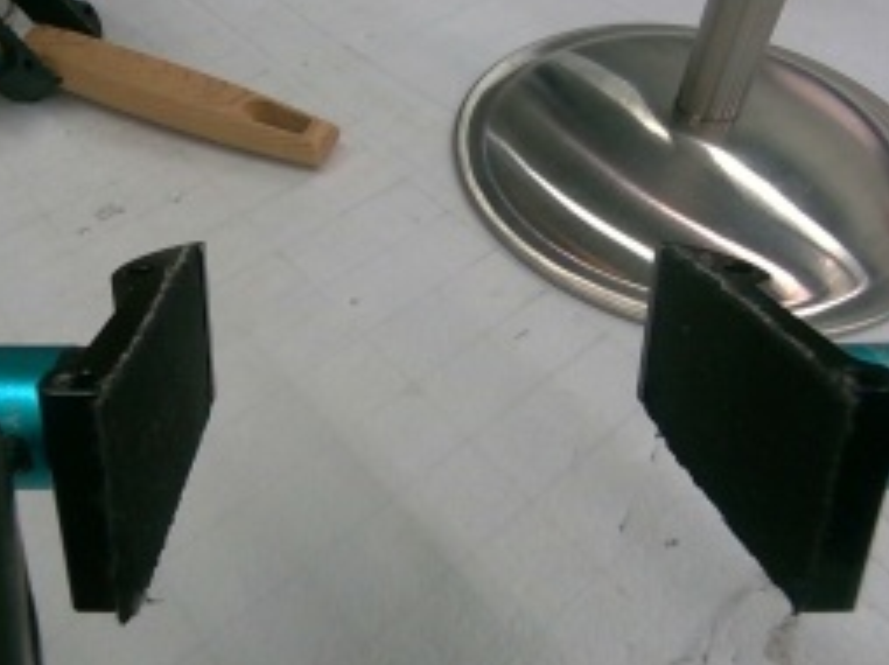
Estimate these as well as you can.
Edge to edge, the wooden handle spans 2.1 centimeters.
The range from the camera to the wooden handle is 25.0 centimeters.
